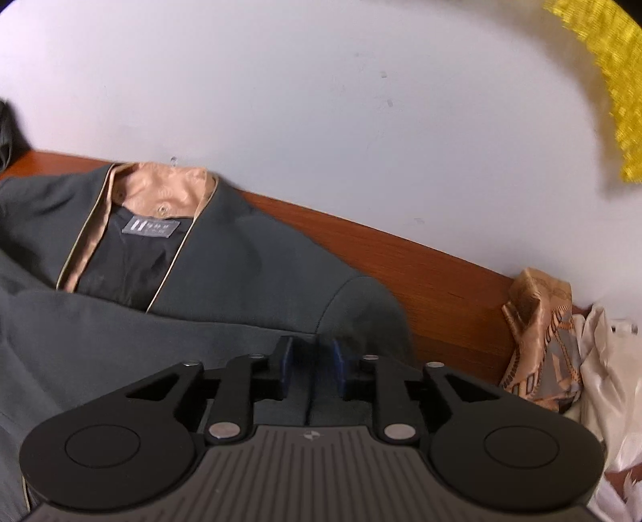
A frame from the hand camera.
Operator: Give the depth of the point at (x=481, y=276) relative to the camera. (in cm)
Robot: I'd say 28.2 cm.
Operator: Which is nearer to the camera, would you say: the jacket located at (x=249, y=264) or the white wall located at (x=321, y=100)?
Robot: The white wall sits closer.
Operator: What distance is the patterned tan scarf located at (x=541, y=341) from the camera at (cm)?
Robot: The camera is 19.2 cm from the patterned tan scarf located at (x=541, y=341).
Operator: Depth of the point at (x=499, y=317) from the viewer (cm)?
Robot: Somewhere near 26.0 cm.
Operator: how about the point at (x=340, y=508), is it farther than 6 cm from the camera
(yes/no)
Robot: no
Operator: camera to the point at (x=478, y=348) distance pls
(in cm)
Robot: Depth: 24.0 cm.
